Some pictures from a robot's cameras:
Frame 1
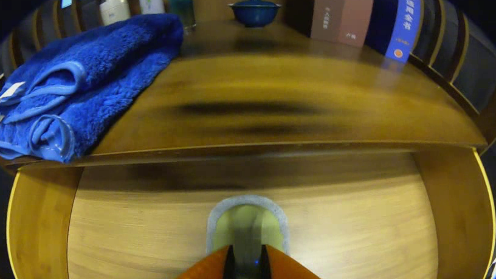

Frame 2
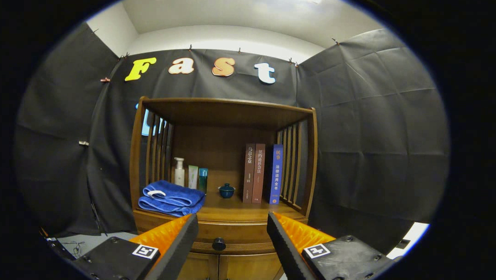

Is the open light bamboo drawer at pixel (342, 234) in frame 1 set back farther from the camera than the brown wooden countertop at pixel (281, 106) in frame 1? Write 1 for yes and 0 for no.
1
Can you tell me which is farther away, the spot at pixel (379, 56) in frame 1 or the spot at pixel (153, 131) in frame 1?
The more distant is the spot at pixel (379, 56) in frame 1.
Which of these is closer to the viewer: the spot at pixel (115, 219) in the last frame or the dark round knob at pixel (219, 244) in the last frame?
The dark round knob at pixel (219, 244) in the last frame is in front.
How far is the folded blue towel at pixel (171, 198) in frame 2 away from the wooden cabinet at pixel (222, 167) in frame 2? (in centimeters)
The distance is about 35.3 cm.
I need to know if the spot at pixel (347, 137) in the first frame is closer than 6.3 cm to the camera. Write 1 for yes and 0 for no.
0
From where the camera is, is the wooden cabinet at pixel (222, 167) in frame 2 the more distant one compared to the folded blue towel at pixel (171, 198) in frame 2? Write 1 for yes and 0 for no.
1
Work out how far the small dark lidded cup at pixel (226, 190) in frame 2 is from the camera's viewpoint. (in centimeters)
It's roughly 57.1 cm from the lens.
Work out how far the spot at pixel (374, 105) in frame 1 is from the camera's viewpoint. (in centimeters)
It's roughly 11.8 cm from the lens.
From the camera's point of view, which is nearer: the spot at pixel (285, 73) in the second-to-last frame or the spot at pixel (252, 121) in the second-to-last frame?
The spot at pixel (252, 121) in the second-to-last frame.
